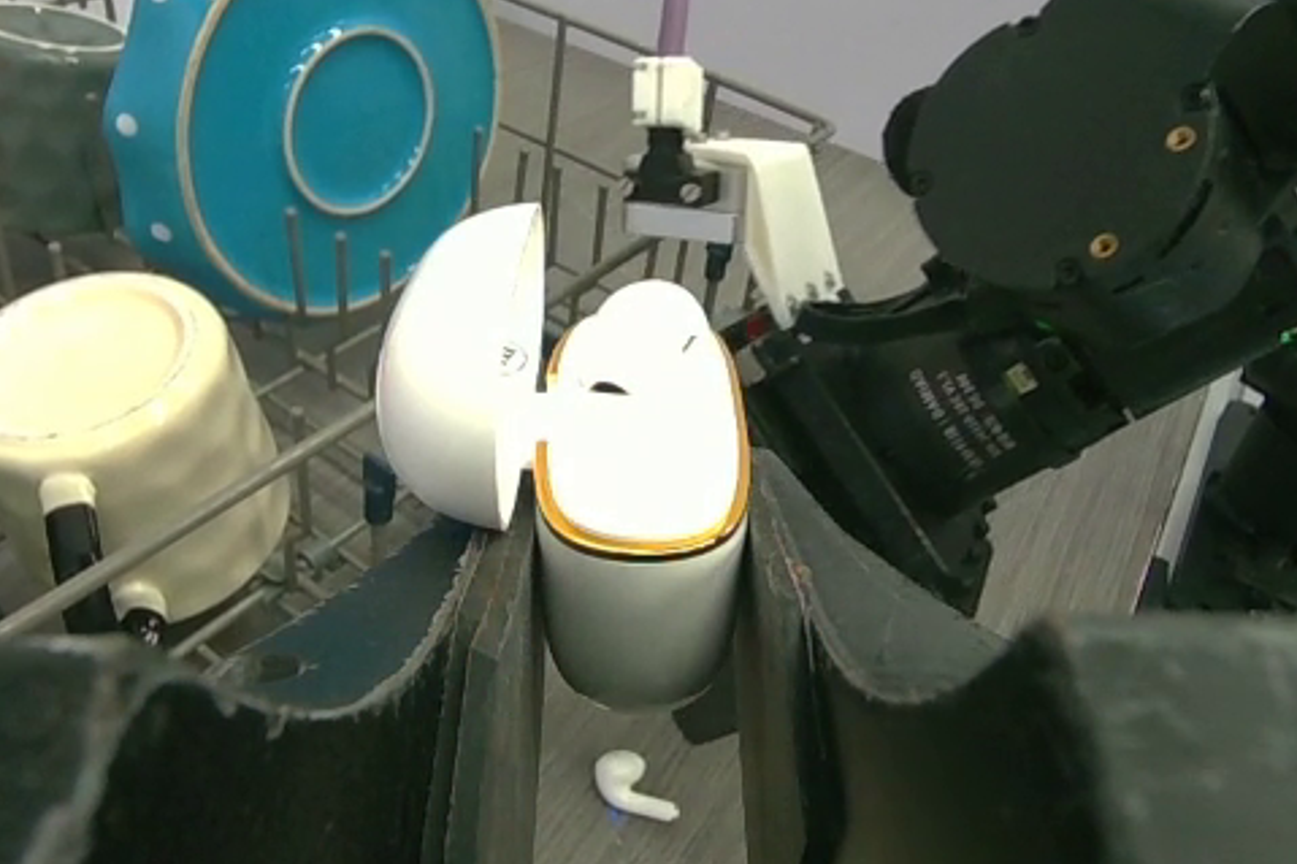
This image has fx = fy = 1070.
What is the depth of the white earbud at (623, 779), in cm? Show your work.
Real span ≈ 2.6 cm
Endpoints: (605, 753), (652, 820)
Span in the image = √((652 − 605)² + (820 − 753)²) = 82 px
Distance = focal length × real span ÷ span in the image = 1070 × 2.6 ÷ 82 = 33.9 cm
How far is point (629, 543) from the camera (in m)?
0.102
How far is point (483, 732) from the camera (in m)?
0.081
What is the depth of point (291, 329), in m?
0.463
